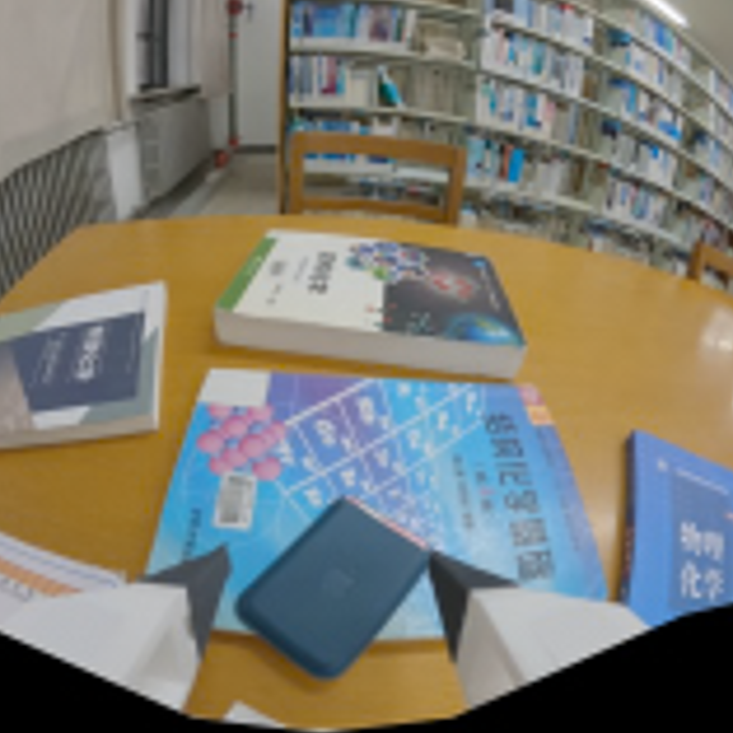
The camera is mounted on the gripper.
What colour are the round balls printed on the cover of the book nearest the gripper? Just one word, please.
Pink

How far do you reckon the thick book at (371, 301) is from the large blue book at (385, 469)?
Looks like 15.9 centimetres.

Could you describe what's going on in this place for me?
Several books are spread out on a wooden table in what looks like a library, with a small dark case resting on one of them between the two jaws of a gripper. Behind the table there are wooden chairs and long shelves packed with more books.

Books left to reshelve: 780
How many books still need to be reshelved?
There are 780 books left to reshelve.

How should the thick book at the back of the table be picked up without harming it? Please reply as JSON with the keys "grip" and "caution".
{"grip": "hold it firmly across the closed covers and support it from below", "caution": "do not lift it by a single cover or let the pages fall open"}

